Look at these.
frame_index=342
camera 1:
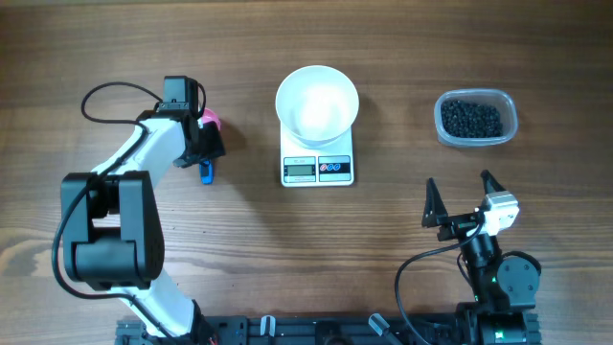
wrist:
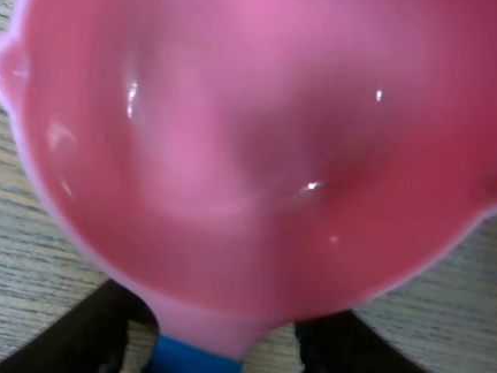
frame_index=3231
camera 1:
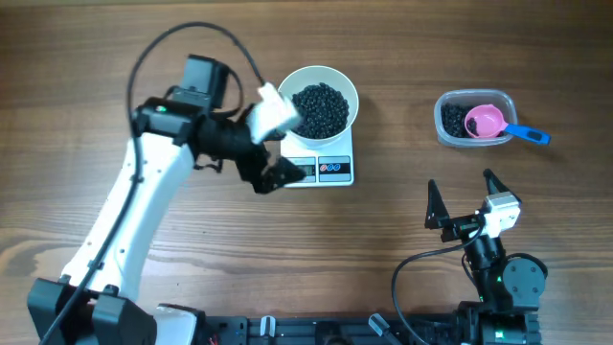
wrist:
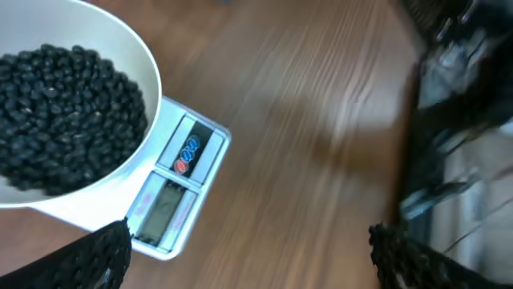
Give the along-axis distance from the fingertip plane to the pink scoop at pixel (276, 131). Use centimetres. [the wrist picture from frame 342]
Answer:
I'd say 1.3 centimetres.
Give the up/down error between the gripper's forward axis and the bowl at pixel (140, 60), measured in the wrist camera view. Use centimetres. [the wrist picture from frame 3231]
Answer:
I'd say 3.9 centimetres up.
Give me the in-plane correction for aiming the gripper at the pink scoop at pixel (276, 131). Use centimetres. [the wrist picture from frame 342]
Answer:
Approximately 1.4 centimetres to the right and 4.1 centimetres up.
